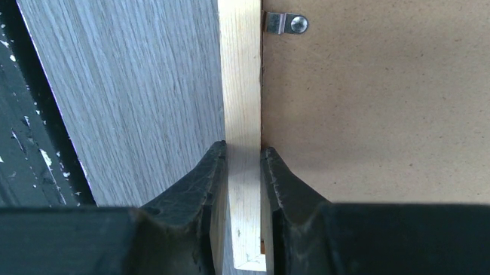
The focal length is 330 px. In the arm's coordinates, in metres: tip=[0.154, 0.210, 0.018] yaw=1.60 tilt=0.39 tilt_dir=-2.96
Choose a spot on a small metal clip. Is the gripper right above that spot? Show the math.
Small metal clip: pixel (280, 22)
Where the gripper would land: (244, 153)
Error right in the image ≈ 0.013 m
Error up in the image ≈ 0.060 m
Image right, in the arm's axes = (cos(yaw), sin(yaw)) = (cos(1.60), sin(1.60)) = (-0.029, 1.000)
Image up, in the arm's axes = (-sin(yaw), cos(yaw)) = (-1.000, -0.029)
Move = error right × image right + error up × image up = 0.013 × (-0.029, 1.000) + 0.060 × (-1.000, -0.029) = (-0.060, 0.011) m
Goal = tip + move = (0.154, 0.210) + (-0.060, 0.011) = (0.094, 0.221) m
Distance to move = √((-0.060)² + 0.011²) = 0.061 m
Lined up (within 0.02 m)? 0.061 ≥ 0.02, so no
